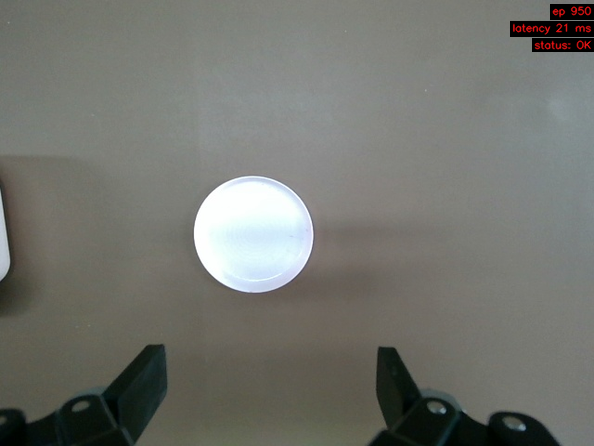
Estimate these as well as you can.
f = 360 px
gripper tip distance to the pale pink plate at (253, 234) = 0.418m
